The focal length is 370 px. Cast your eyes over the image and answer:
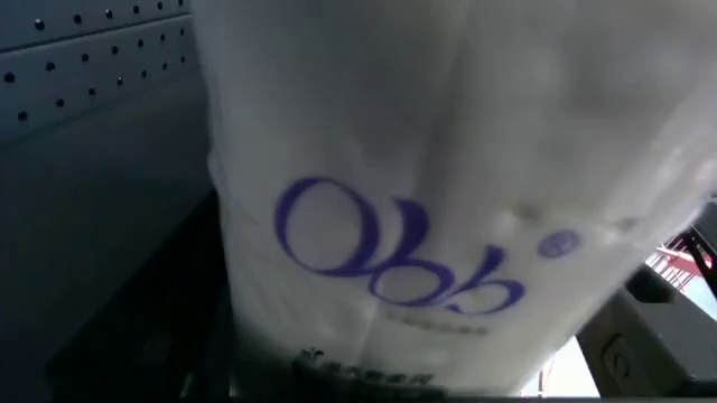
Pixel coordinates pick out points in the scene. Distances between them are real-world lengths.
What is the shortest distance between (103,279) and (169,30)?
24.7cm

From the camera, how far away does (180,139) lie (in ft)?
0.87

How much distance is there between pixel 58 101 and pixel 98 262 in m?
0.15

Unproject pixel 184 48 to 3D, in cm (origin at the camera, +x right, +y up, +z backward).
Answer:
(-16.4, 15.0, -34.0)

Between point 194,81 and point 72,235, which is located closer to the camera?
point 72,235

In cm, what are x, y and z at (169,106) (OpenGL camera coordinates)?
(-15.5, 8.3, -29.7)

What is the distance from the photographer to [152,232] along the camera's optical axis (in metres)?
0.20

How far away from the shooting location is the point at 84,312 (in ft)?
0.51

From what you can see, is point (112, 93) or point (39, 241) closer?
point (39, 241)

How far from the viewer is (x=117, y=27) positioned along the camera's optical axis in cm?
26.9

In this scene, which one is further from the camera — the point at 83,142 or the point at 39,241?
the point at 83,142

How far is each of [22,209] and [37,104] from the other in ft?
0.29

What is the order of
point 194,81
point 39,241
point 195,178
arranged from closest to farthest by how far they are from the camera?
1. point 39,241
2. point 195,178
3. point 194,81

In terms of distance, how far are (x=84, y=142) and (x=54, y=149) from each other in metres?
0.02

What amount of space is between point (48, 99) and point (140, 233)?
132 mm

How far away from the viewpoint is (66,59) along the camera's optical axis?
0.24 m

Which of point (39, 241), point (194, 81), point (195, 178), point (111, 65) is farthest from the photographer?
point (194, 81)

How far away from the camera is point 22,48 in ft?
0.71

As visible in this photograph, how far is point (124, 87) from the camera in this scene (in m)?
0.29

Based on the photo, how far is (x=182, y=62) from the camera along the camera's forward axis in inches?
13.55

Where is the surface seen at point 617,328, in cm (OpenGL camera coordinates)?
(5.9, -2.7, -8.3)

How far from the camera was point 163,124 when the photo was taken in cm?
27.5

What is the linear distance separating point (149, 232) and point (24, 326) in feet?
0.21
